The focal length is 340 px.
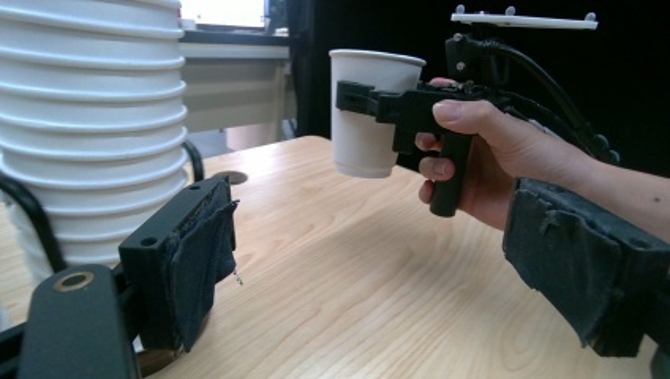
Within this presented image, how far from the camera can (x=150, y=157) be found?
0.174 metres

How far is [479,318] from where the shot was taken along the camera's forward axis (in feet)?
0.921

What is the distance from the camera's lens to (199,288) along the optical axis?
7.6 centimetres

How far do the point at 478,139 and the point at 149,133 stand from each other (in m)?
0.242

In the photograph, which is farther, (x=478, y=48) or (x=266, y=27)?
(x=266, y=27)

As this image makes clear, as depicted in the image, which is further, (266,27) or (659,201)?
(266,27)

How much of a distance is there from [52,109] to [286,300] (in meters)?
0.201

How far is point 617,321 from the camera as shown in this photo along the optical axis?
2.72 inches

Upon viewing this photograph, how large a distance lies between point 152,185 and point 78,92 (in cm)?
5.5

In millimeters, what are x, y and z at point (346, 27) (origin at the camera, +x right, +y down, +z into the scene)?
(51, -689, 1452)

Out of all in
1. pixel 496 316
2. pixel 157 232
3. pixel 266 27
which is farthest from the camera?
pixel 266 27

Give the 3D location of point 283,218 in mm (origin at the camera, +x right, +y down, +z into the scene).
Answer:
(-59, 33, 395)

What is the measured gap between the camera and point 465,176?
297 millimetres

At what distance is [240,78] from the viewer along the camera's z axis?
5.745 feet

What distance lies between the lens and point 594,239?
0.071 metres

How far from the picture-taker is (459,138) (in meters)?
0.280

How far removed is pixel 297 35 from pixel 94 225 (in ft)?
5.084

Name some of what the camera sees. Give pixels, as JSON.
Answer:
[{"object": "held cup", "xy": [367, 119]}]
